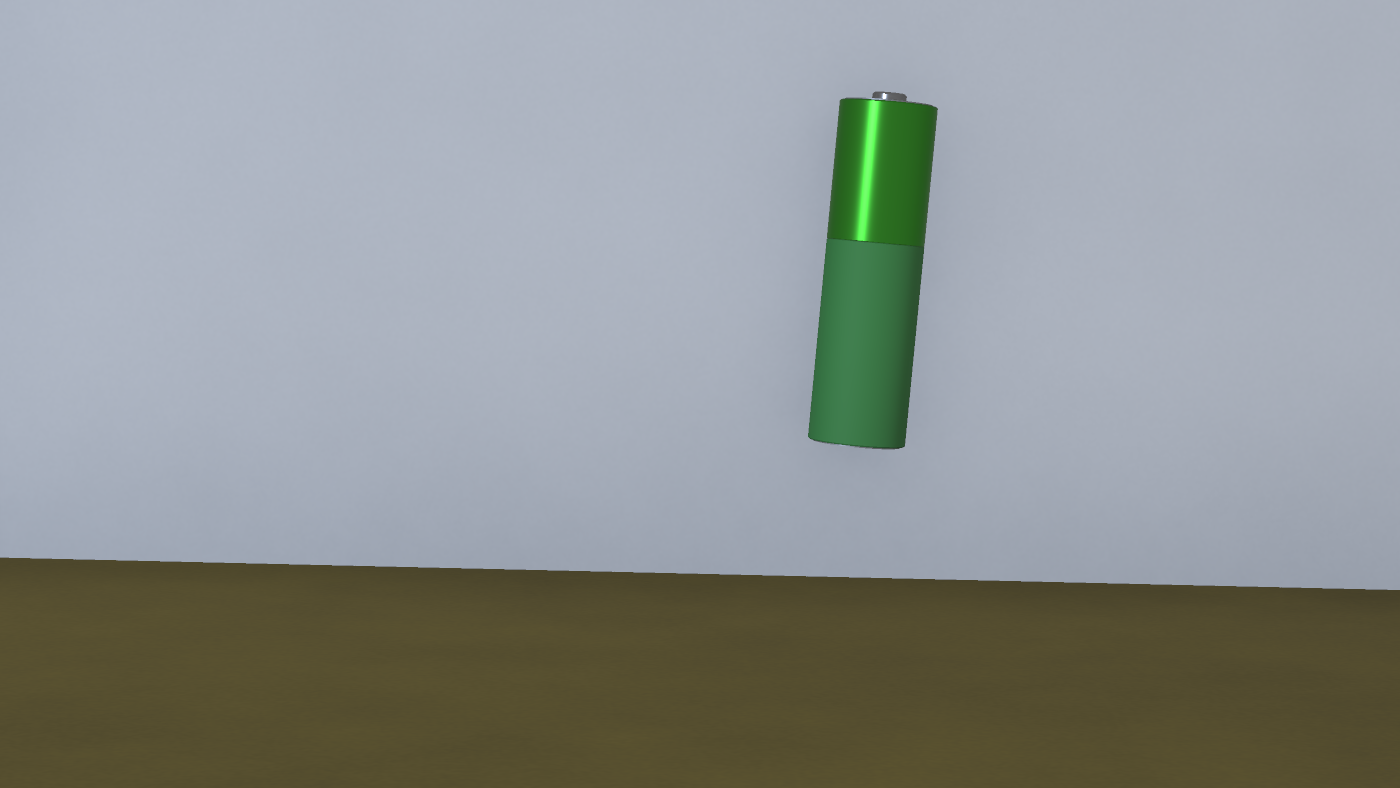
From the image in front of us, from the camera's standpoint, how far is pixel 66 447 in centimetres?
35.6

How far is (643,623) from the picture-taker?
1.021 feet

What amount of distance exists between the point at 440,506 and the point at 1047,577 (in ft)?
0.30

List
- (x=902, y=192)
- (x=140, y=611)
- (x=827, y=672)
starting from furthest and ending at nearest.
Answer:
(x=902, y=192), (x=140, y=611), (x=827, y=672)

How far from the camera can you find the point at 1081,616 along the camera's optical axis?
12.81 inches

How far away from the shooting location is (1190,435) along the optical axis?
356mm

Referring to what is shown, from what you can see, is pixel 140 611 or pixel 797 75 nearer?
pixel 140 611

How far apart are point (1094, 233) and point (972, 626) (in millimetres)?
71

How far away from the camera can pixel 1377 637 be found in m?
0.31

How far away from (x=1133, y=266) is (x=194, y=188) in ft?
0.46

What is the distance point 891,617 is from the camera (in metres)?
0.32

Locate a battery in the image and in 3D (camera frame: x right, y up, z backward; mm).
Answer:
[872,271], at (25, 18, -340)

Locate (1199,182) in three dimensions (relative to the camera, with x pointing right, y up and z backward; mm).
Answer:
(74, 31, -354)

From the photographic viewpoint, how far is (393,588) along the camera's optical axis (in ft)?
1.10

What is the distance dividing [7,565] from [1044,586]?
15.3cm

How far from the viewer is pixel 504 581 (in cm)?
34.5

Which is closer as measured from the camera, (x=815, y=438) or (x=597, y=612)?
(x=597, y=612)

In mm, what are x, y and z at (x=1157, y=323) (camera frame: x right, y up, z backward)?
(68, 11, -355)
